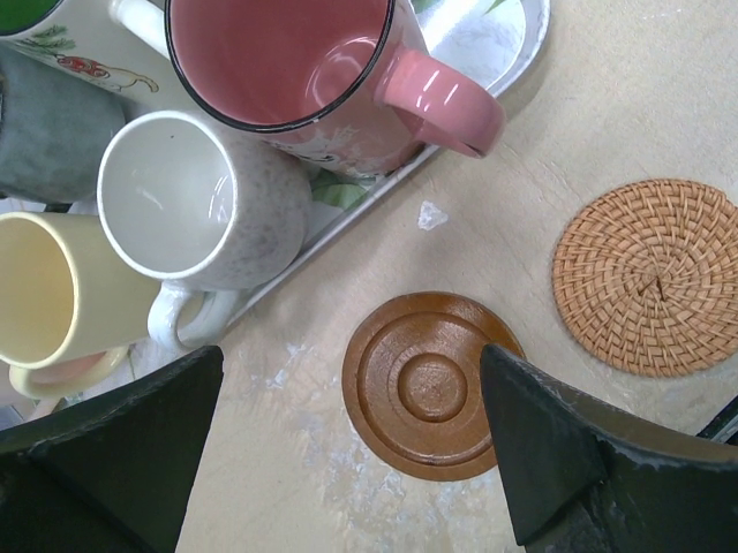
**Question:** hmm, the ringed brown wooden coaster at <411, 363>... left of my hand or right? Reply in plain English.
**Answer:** Hmm, right.

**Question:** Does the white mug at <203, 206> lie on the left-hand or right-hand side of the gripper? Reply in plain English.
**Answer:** Should be left.

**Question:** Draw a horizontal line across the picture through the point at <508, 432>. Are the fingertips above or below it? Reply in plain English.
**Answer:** In the picture, the fingertips are above the point at <508, 432>.

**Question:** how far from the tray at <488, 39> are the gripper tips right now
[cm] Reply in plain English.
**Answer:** 19.7 cm in a straight line.

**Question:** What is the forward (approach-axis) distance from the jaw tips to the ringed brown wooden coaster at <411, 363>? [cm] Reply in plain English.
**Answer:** Around 5.9 cm forward.

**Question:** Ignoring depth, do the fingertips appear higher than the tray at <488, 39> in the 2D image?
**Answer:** No.

